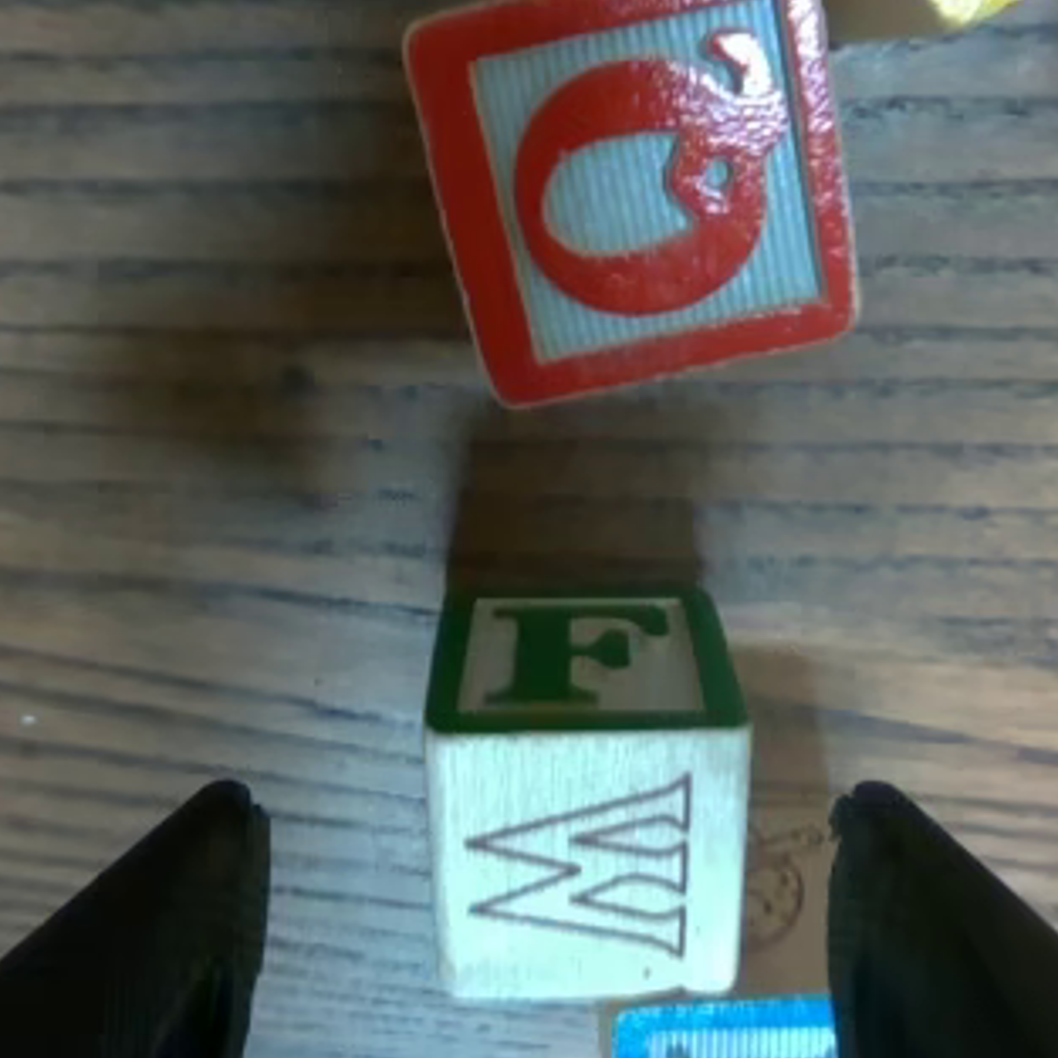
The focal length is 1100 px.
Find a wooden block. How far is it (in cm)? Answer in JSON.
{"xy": [586, 718], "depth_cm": 9.9}
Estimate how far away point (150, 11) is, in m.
0.104
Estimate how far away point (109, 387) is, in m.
0.116
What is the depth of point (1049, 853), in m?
0.136
